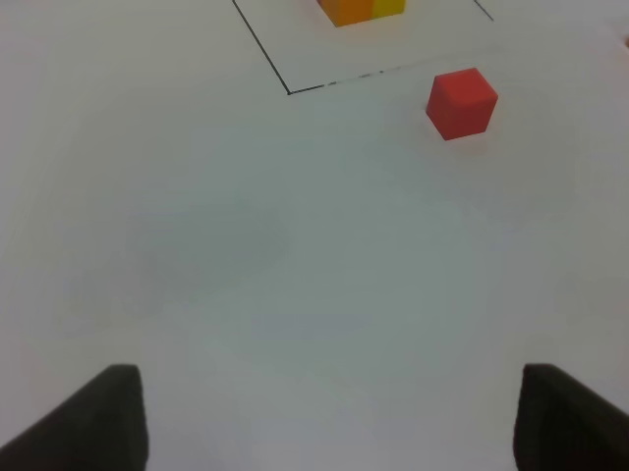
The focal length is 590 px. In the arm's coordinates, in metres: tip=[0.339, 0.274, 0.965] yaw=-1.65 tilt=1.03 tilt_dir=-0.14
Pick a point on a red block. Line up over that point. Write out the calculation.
Red block: at (462, 103)
Going straight down, the gripper lands: below the picture
Gap right in the picture: about 0.130 m
Gap up in the picture: about 0.318 m
Picture right, in the arm's axes = (cos(yaw), sin(yaw)) = (cos(-1.65), sin(-1.65)) = (-0.079, -0.997)
Picture up, in the arm's axes = (-sin(yaw), cos(yaw)) = (0.997, -0.079)
Move = gap right * picture right + gap up * picture up = 0.130 * (-0.079, -0.997) + 0.318 * (0.997, -0.079) = (0.307, -0.155) m
Goal = tip + move = (0.339, 0.274) + (0.307, -0.155) = (0.646, 0.119) m
Length of the move = sqrt(0.307^2 + (-0.155)^2) = 0.344 m
Already lined up (within 0.02 m)? 0.344 >= 0.02, so no
